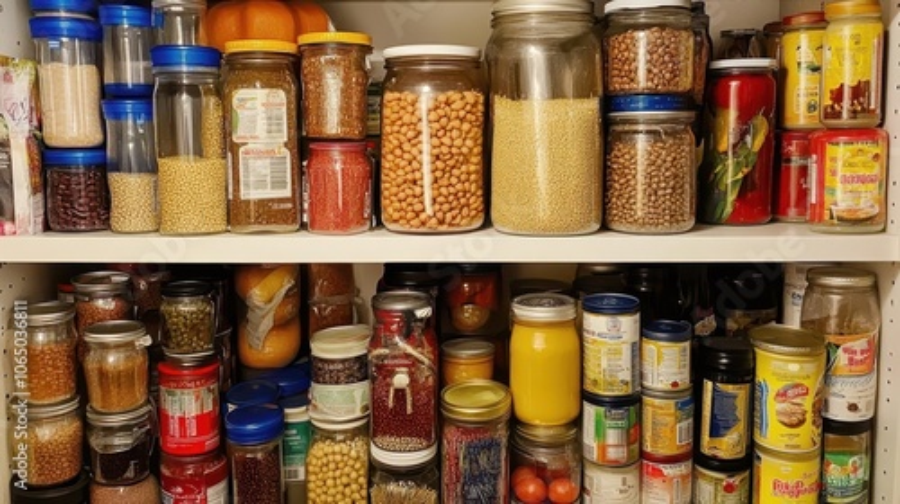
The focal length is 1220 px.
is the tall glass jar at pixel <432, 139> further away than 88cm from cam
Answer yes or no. yes
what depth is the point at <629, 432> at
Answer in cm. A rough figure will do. Around 117cm.
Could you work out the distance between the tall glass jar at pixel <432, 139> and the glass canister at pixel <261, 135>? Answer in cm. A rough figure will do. ~16cm
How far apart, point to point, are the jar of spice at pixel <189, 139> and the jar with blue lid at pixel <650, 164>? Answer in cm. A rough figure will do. 44cm
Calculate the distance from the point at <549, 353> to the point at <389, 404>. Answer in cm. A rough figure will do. Somewhere around 16cm.
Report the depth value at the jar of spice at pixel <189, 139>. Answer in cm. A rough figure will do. Close to 117cm.
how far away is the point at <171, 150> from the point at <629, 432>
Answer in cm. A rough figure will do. roughly 52cm
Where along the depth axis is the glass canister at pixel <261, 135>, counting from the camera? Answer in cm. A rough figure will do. About 115cm.
